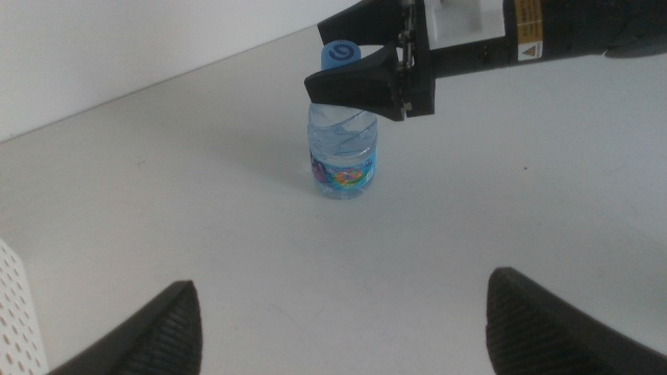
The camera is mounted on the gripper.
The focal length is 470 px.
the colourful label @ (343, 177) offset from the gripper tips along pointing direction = 32.2 cm
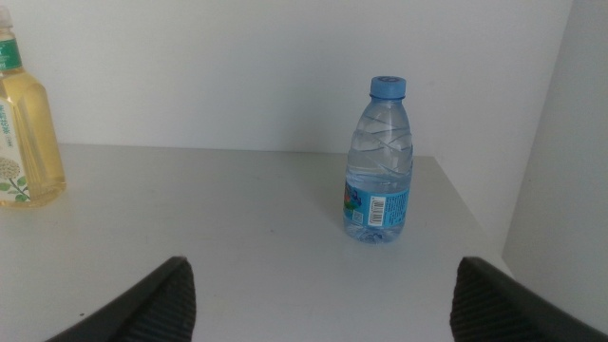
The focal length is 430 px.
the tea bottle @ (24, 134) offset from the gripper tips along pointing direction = 33.2 cm
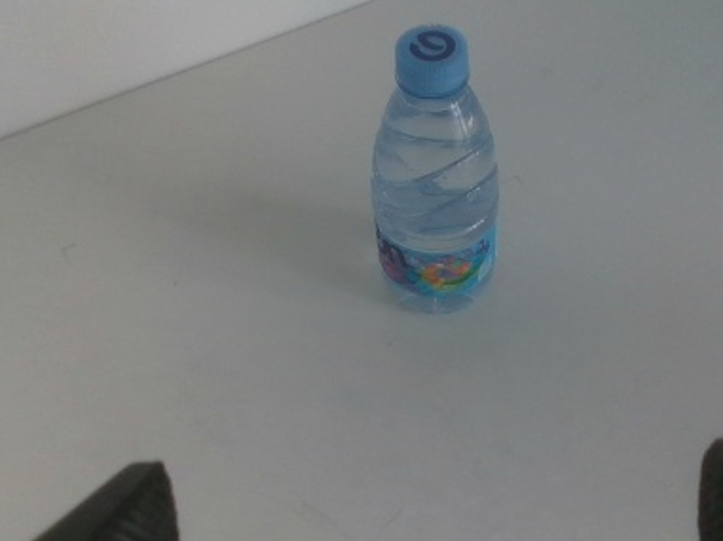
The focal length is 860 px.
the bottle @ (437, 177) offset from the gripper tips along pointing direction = 29.6 cm
